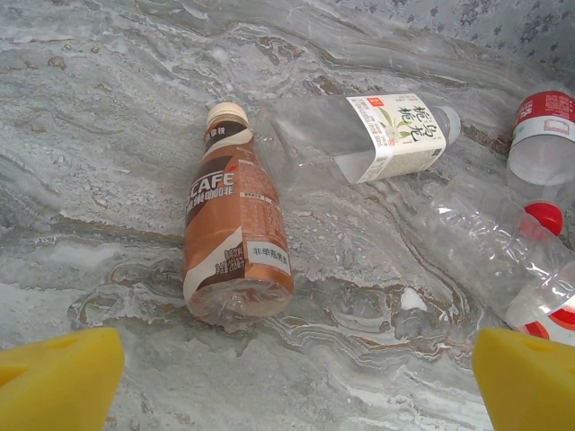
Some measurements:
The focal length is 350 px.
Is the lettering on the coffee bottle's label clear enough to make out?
Yes, the larger lettering, such as "CAFE", can be made out.
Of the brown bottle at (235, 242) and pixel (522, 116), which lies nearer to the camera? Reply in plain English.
The brown bottle at (235, 242), I think.
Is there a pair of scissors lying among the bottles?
No, there are no scissors in view.
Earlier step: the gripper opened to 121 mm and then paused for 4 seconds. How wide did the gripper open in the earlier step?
The gripper opened to 121 mm.
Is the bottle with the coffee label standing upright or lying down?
Lying down
